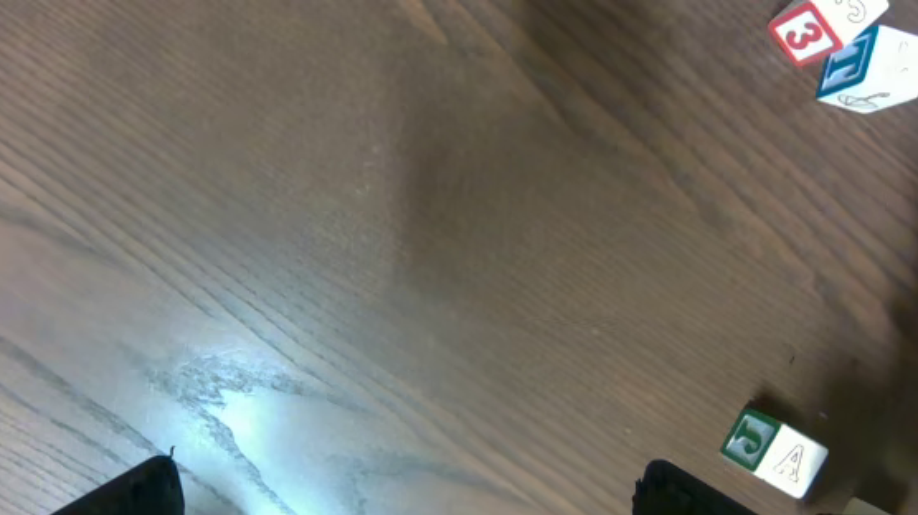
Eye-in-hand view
Vertical direction of the end whitish-topped wooden letter cube located at (819,25) from the block located at (778,454) in the frame: up
Compared with the end whitish-topped wooden letter cube located at (819,25), the jaws are further to the left in the image.
From the block located at (778,454), the jaws are off to the left as seen in the photo.
